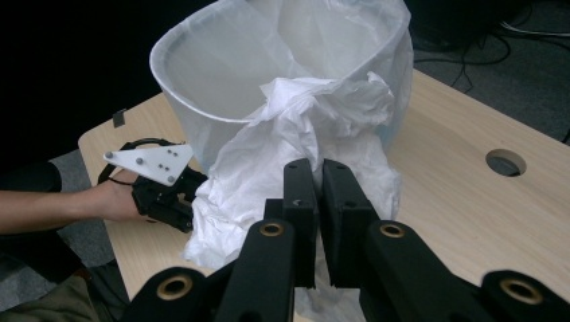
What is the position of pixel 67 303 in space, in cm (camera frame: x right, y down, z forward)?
(-33.0, 21.8, 44.1)

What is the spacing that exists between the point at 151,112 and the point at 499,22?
1.980 m

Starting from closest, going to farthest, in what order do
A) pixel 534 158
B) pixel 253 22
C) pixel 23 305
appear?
pixel 253 22 → pixel 534 158 → pixel 23 305

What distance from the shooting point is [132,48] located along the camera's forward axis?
1.125 m

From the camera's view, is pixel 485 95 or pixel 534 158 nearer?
pixel 534 158

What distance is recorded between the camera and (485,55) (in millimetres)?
1551

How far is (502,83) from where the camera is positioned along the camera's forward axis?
141.8 cm

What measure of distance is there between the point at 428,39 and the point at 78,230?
6.693ft

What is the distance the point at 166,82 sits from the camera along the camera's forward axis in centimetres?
22.7

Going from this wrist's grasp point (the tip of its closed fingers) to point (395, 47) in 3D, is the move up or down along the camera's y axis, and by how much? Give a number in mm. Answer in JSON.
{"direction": "up", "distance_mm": 91}

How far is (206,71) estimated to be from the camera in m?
0.301

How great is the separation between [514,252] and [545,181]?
0.122 metres

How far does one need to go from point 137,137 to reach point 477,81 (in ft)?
5.167

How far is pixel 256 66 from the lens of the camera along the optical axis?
1.099ft

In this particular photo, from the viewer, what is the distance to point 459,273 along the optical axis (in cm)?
33.5

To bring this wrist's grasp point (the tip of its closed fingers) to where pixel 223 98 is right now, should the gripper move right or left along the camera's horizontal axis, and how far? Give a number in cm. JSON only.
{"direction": "left", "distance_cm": 7.6}

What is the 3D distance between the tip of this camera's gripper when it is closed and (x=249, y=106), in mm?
254

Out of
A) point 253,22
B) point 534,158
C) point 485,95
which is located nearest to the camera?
point 253,22

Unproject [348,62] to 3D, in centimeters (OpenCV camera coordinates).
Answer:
(7.1, -10.8, 32.1)

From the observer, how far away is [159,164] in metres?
0.307

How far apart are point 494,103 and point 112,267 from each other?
1.593 meters

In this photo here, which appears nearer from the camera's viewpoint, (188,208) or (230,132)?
(230,132)

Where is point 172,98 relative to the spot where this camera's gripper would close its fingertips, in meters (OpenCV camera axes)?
(-0.091, -0.052, 0.102)

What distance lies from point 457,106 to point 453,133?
6.4 centimetres

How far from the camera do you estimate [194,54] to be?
28.9 cm

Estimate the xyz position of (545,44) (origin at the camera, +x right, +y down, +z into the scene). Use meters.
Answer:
(1.380, -0.615, 1.540)

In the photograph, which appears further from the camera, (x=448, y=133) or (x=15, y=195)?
(x=448, y=133)
